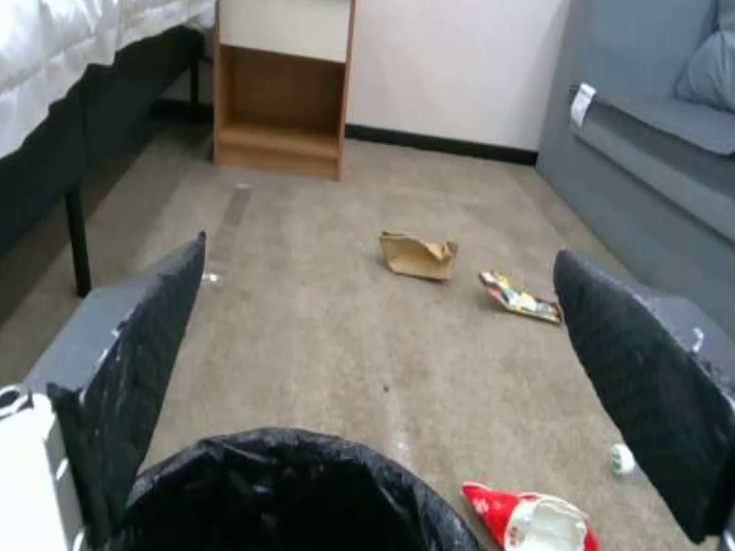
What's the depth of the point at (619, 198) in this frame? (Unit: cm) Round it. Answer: 133
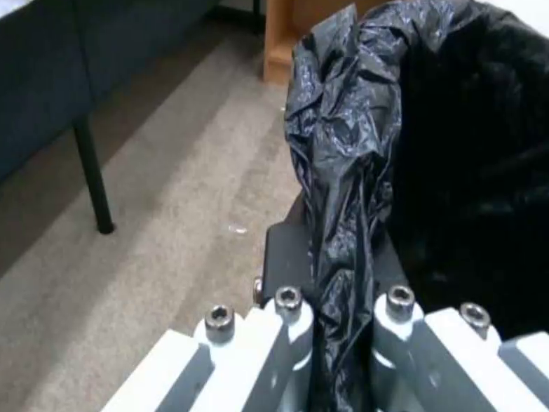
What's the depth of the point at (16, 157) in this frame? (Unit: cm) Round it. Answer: 42
